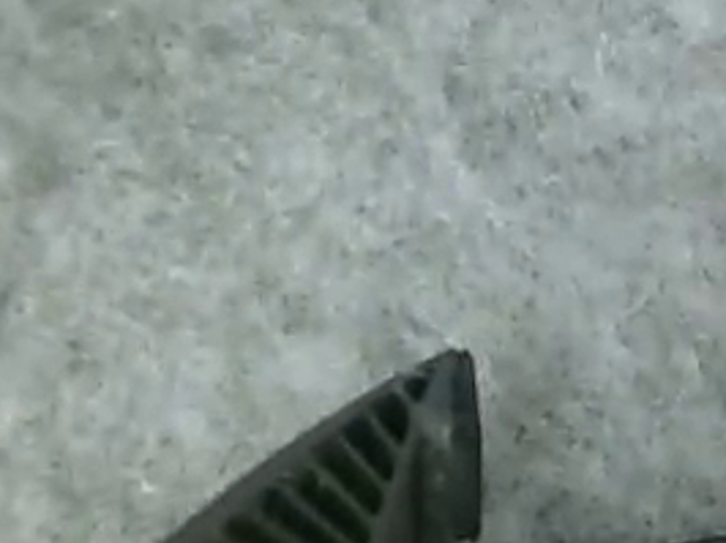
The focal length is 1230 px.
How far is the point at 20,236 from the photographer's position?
0.15 metres

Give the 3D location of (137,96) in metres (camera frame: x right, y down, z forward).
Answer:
(-0.027, -0.022, 0.158)

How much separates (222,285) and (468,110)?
0.04 meters

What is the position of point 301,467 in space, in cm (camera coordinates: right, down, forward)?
(-0.5, 1.7, 11.2)

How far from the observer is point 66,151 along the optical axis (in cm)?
15.6

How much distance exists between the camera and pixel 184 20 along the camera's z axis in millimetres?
161

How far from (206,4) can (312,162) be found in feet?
0.08

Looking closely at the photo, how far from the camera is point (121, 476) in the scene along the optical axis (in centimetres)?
14.8

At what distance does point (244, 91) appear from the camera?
16.0cm

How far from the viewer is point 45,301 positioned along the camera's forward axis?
5.97 inches

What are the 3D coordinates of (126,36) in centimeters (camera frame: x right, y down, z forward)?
(-2.9, -2.9, 16.0)

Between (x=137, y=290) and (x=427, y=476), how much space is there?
1.94 inches

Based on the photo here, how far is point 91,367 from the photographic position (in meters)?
0.15

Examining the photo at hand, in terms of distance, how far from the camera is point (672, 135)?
0.17 meters

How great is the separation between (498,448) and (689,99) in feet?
0.18

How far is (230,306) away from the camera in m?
0.15

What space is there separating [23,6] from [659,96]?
0.08 metres
